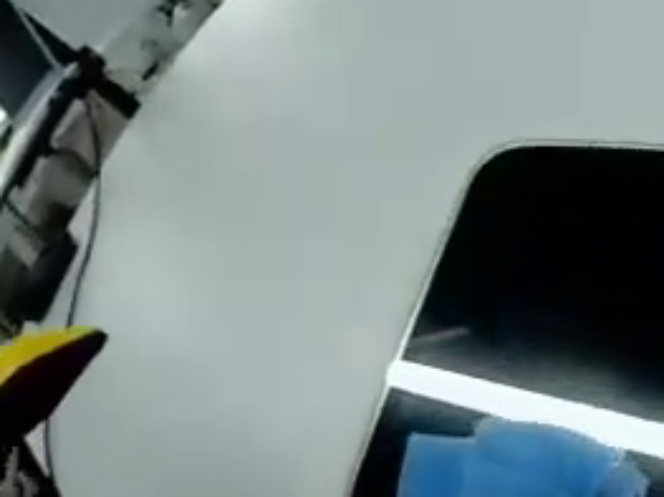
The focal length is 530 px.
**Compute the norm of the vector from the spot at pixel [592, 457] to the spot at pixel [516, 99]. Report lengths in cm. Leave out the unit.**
16.3

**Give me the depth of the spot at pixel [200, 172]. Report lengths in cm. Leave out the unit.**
37.7

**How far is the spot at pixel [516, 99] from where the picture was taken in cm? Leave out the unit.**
21.3

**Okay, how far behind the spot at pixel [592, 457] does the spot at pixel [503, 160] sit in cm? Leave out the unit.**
9.4

